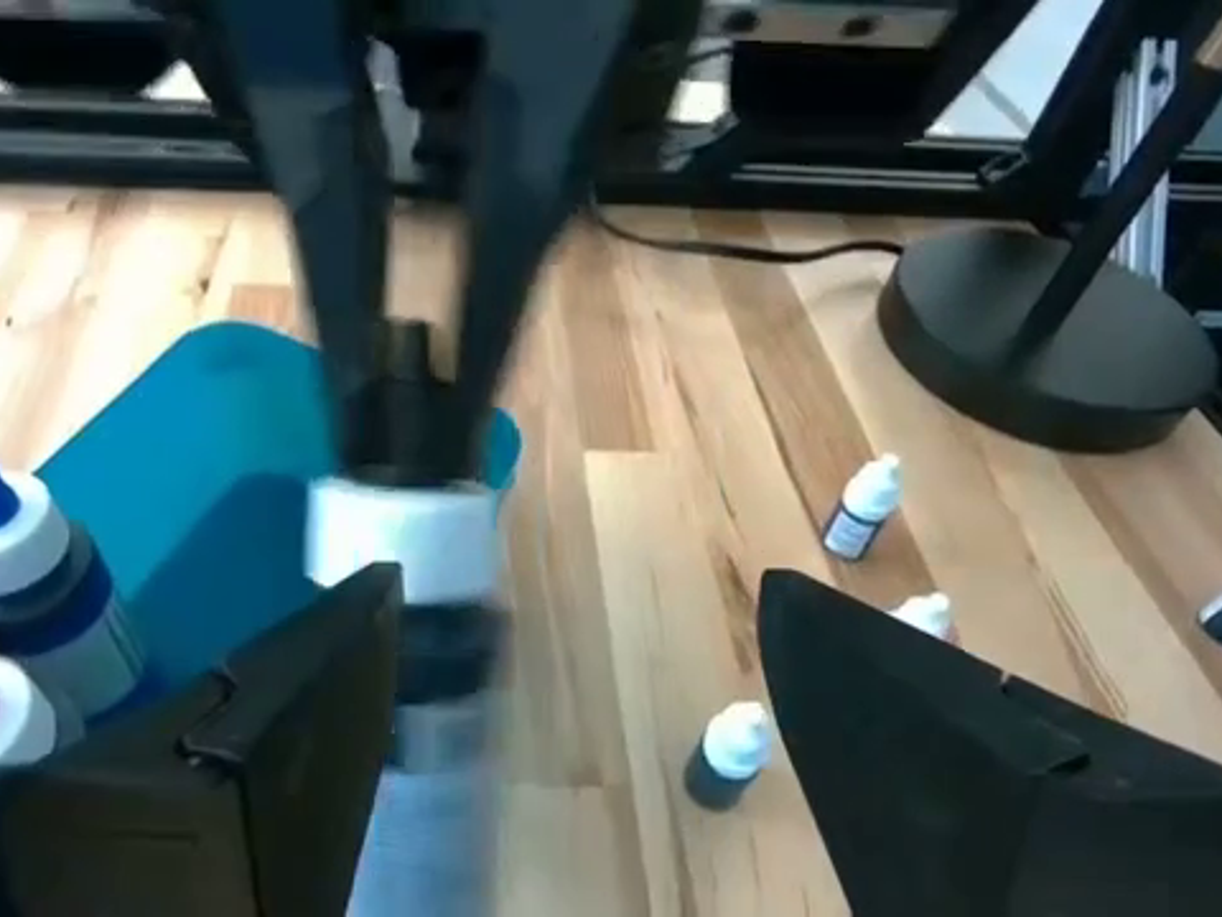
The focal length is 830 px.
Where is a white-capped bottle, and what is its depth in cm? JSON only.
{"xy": [869, 497], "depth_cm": 30.3}
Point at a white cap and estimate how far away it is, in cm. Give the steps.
Position in the image: (739, 727)
Edges: (737, 704), (737, 778)
Span in pixels = 778 − 704 = 74 px
Real span ≈ 2.2 cm
Distance from the camera = focal length × real span ÷ span in pixels = 830 × 2.2 ÷ 74 = 24.7 cm
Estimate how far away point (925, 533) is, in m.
0.338
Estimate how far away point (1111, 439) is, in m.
0.373
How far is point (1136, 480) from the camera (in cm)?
36.8
